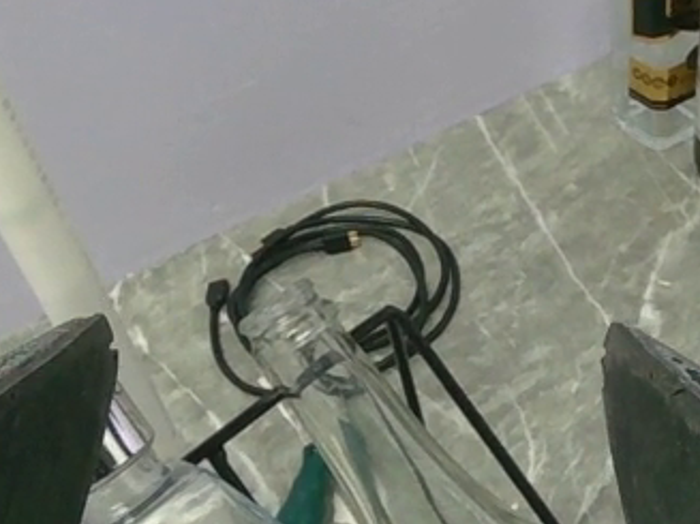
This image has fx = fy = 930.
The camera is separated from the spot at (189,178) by seventy-one centimetres.
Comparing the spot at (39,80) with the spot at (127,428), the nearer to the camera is the spot at (127,428).
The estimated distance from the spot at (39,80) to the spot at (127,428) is forty-two centimetres.
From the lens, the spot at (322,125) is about seventy-four centimetres away.
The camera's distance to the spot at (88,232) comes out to seventy centimetres.
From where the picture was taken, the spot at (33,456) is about twelve centimetres away.
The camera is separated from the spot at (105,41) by sixty-three centimetres.
